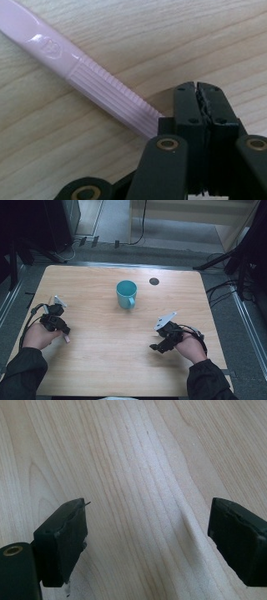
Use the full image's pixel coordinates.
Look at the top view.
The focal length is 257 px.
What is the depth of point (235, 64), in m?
0.12
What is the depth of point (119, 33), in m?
0.10
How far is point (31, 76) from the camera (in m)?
0.10
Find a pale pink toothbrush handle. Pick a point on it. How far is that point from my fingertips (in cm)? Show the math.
Where the fingertips would meet: at (193, 115), depth ~ 11.2 cm
Pale pink toothbrush handle: at (56, 57), depth ~ 9.3 cm
Ahead = object depth - fingertip depth = 9.3 - 11.2 = -1.9 cm
Right of the fingertips ~ -5.2 cm
Down from the fingertips ~ -2.2 cm
Distance = sqrt(ahead**2 + right**2 + down**2) = sqrt((-1.9)**2 + (-5.2)**2 + (-2.2)**2) = 6.0 cm
